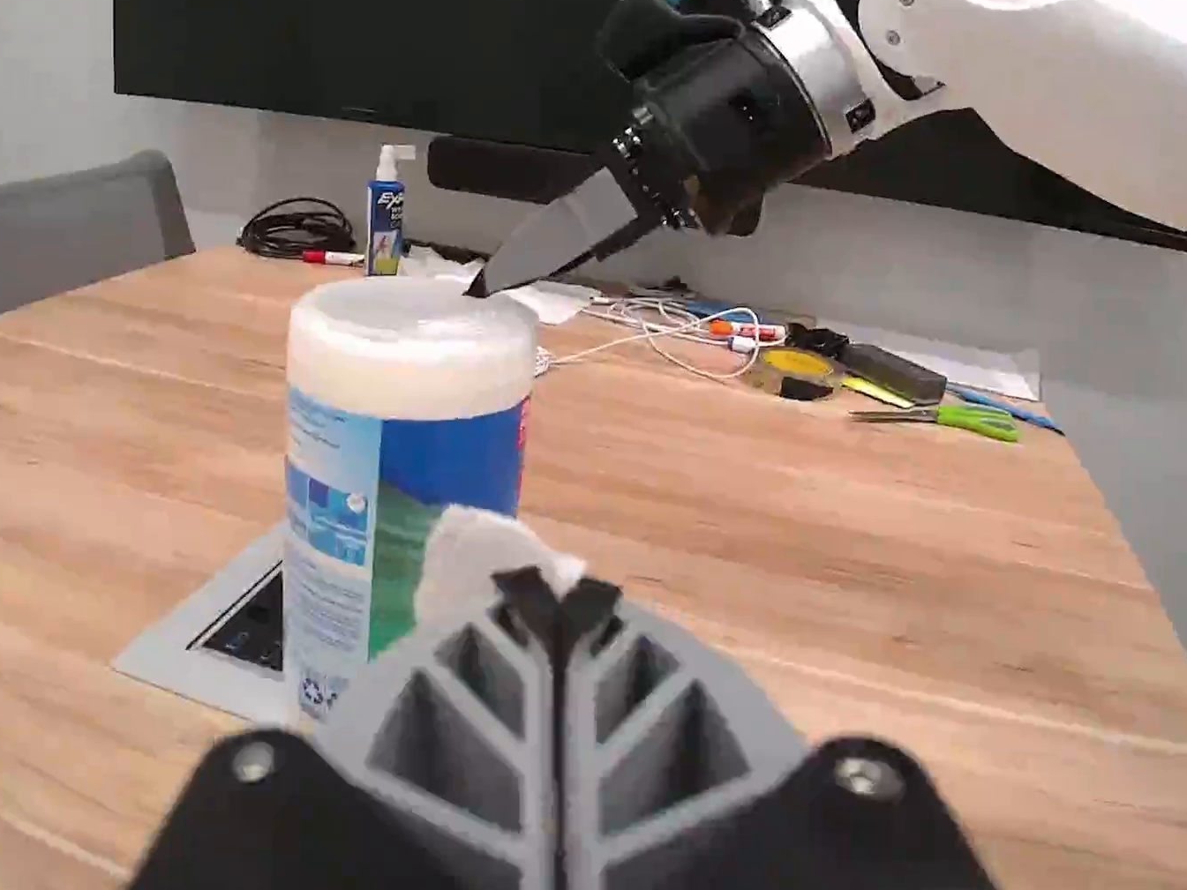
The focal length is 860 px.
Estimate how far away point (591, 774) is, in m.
0.08
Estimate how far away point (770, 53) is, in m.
0.37
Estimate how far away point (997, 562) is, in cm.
64.6
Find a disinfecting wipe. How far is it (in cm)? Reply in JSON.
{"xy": [406, 377], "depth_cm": 32.4}
